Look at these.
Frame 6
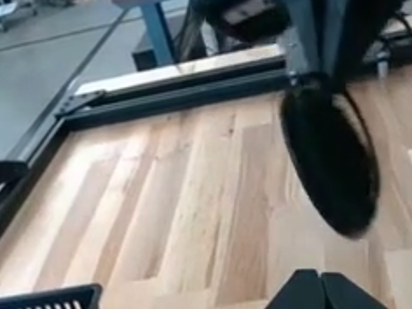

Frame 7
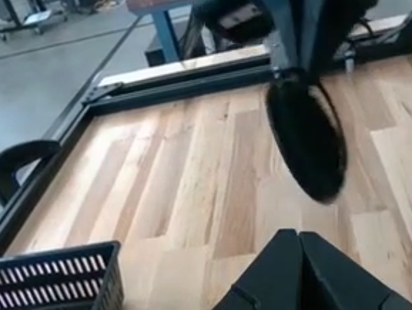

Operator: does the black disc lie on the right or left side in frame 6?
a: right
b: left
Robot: a
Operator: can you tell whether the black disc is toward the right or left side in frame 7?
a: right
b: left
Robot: a
